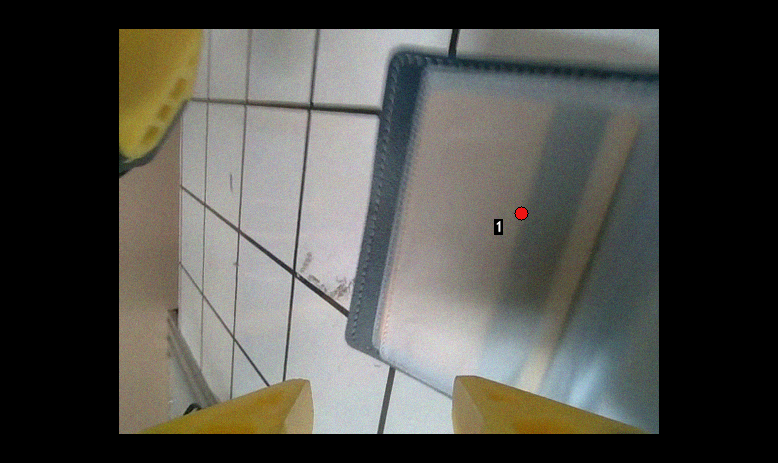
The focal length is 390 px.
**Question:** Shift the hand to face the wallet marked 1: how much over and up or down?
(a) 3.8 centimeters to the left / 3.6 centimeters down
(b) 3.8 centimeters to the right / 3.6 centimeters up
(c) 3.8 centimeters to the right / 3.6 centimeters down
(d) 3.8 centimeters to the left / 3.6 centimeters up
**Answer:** (b) 3.8 centimeters to the right / 3.6 centimeters up

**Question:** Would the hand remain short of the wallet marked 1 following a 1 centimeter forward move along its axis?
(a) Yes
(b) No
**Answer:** (a) Yes

